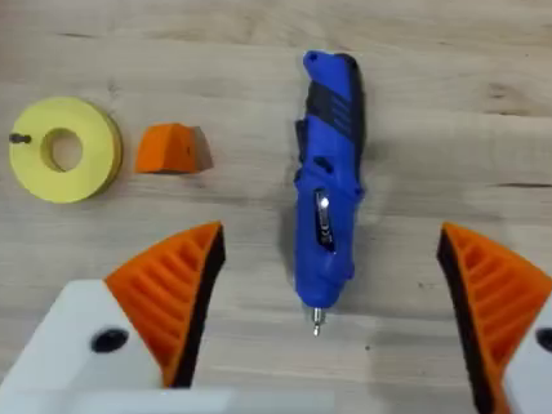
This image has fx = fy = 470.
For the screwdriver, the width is 5.4cm.
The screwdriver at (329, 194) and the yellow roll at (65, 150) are 23.7cm apart.
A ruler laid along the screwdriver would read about 20.5cm.
